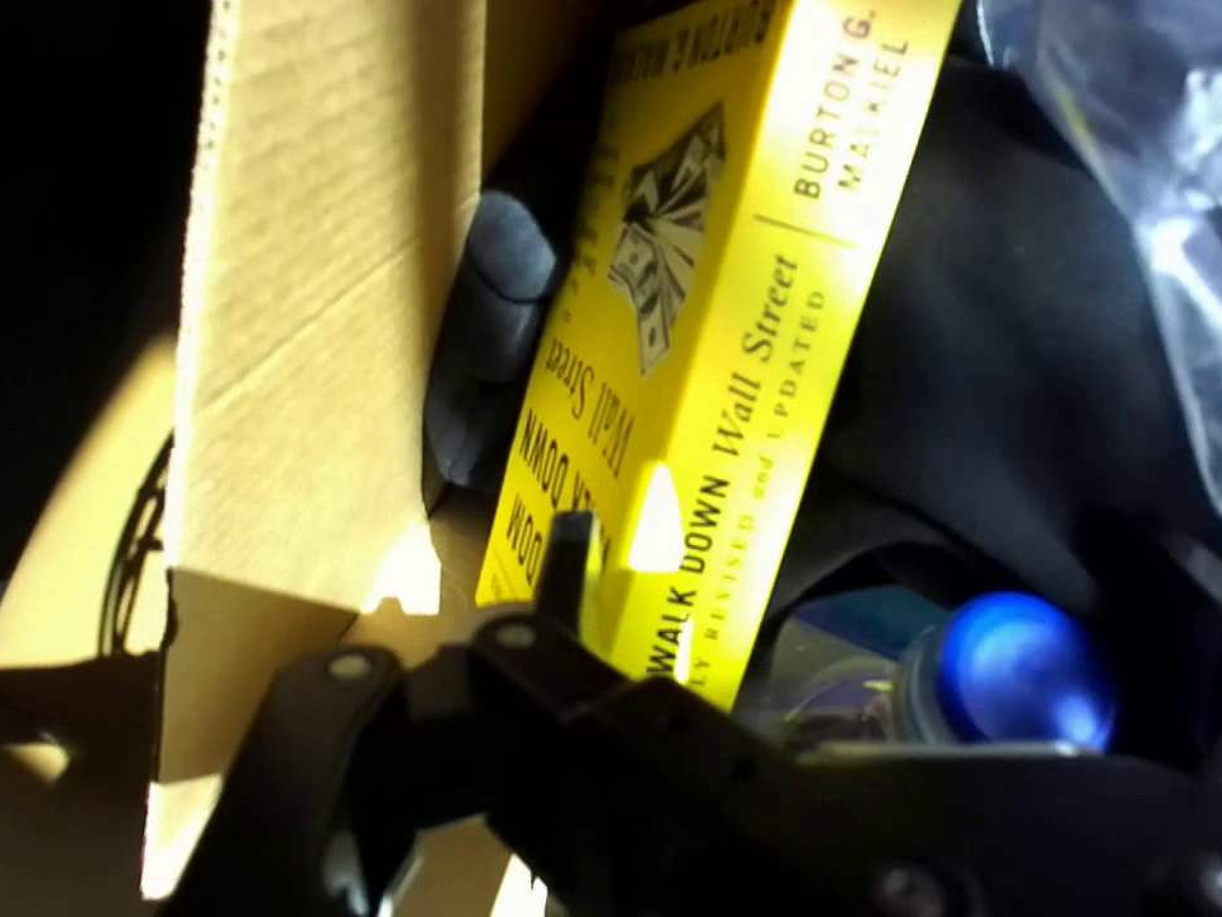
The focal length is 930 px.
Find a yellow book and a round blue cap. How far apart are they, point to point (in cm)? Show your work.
Yellow book: at (772, 91), depth ≈ 17.0 cm
Round blue cap: at (1020, 679), depth ≈ 15.5 cm
Offset in the image plane ≈ 11.1 cm
Depth offset = 17.0 - 15.5 = 1.5 cm
Straight-line distance = sqrt(offset in the image plane^2 + depth offset^2) = sqrt(11.1^2 + 1.5^2) = 11.2 cm
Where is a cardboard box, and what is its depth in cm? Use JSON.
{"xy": [47, 759], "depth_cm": 73.7}
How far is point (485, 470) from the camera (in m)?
0.320
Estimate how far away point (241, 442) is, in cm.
18.1
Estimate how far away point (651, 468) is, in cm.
18.3
